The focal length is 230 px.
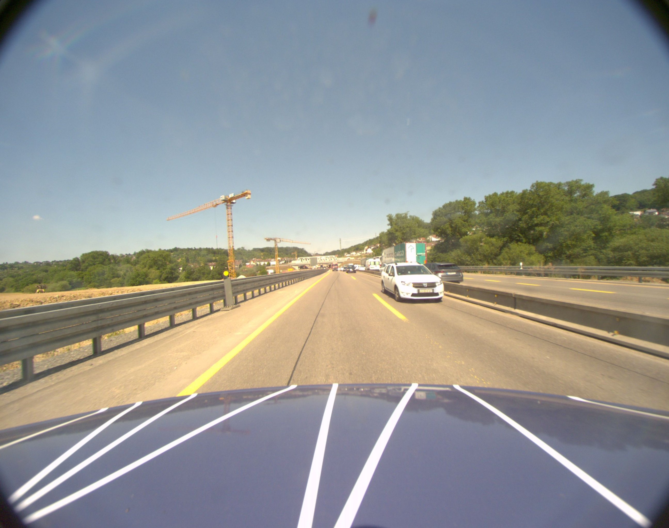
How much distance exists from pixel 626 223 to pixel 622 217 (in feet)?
15.4

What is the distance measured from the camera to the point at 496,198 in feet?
250

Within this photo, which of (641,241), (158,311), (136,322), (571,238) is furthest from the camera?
(571,238)

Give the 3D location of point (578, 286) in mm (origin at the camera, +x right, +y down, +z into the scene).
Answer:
(13008, 1060, 12608)

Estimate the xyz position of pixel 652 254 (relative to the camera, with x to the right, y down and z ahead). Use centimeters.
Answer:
(7093, -270, 5257)

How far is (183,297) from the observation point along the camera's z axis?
689cm

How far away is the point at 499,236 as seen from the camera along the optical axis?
75.4 meters

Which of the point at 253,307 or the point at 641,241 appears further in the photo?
the point at 641,241

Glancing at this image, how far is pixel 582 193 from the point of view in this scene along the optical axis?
7001 centimetres

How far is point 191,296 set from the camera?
24.1 ft

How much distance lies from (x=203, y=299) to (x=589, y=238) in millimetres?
98844

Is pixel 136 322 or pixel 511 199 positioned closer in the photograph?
pixel 136 322

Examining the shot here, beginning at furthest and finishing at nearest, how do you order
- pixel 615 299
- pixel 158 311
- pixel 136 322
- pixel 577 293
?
pixel 577 293, pixel 615 299, pixel 158 311, pixel 136 322

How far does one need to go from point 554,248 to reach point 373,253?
5313 centimetres

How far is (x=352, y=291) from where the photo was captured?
13.1 m

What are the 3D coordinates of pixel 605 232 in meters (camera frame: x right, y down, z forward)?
(76.85, -9.70, 67.04)

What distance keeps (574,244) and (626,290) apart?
74.3 metres

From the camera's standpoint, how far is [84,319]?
13.9 ft

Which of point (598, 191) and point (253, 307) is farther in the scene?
point (598, 191)

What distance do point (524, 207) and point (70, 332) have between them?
3722 inches

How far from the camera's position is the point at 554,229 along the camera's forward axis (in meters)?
67.3

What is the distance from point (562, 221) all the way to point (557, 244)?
6763mm

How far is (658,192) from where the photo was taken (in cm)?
6482
